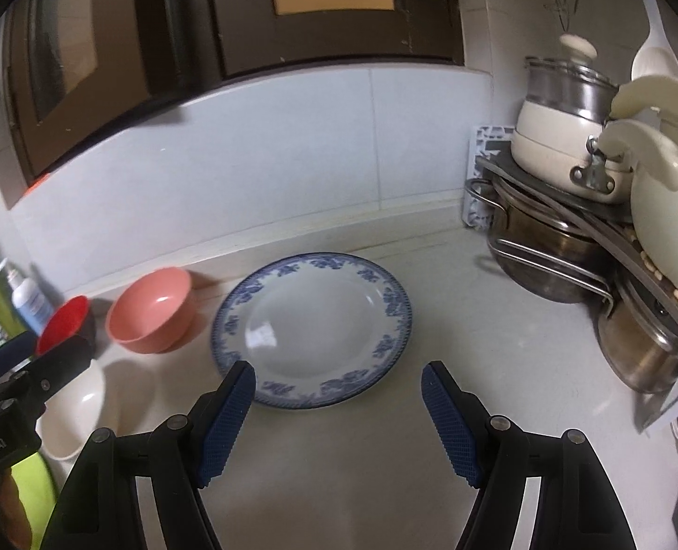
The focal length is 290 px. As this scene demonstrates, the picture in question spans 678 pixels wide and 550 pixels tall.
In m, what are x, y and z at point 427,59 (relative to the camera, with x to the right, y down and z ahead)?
(0.129, -0.319, 0.323)

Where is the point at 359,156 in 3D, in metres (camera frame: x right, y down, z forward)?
(0.026, -0.149, 0.340)

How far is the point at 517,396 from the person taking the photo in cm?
20.8

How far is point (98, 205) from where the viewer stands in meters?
0.279

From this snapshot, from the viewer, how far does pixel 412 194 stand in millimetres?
390

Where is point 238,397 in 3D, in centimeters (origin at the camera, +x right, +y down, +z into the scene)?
(-3.5, 4.2, 8.8)

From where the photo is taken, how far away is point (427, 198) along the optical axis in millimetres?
398

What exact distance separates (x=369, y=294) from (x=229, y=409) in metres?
0.259

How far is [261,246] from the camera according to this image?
1.211 feet

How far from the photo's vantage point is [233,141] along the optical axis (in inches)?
11.50

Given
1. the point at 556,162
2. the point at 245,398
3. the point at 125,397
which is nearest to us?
the point at 245,398

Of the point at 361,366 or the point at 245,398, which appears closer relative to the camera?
the point at 245,398

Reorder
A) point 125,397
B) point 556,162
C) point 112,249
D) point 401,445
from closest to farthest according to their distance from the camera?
1. point 401,445
2. point 556,162
3. point 125,397
4. point 112,249

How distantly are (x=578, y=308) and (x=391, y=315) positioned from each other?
249 mm

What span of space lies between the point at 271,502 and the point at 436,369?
179 mm

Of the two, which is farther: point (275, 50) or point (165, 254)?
point (165, 254)

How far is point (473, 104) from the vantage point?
1.038ft

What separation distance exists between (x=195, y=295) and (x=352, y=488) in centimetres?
31.8

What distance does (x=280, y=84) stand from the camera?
0.867ft

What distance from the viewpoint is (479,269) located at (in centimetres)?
34.6

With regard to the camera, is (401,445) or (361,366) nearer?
(401,445)

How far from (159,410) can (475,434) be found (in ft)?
0.974

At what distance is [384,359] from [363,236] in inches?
7.69
